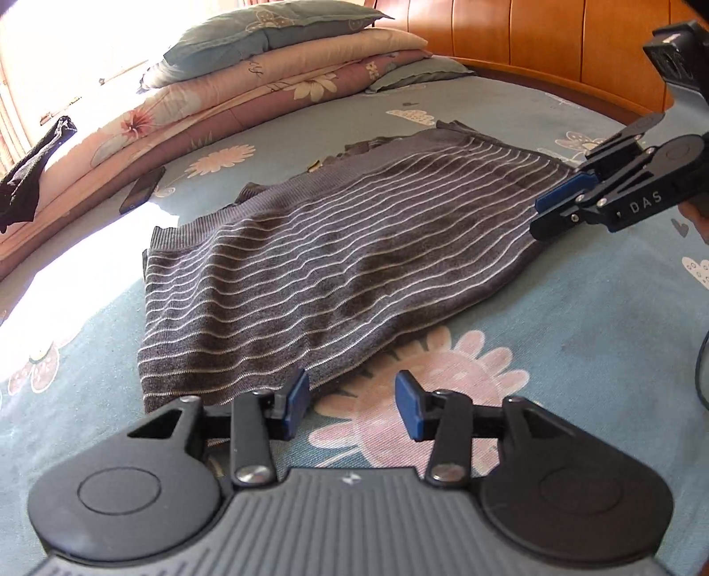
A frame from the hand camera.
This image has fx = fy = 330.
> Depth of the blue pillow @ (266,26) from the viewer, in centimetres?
Around 59.1 cm
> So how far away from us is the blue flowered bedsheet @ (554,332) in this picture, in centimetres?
Around 21.6 cm
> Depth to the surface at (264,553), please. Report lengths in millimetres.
Around 39 mm
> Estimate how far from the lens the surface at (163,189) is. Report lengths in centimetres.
Around 54.2 cm
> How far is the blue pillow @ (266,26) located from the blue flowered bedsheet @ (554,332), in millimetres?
Around 875 mm
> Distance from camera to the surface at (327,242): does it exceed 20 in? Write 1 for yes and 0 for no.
0
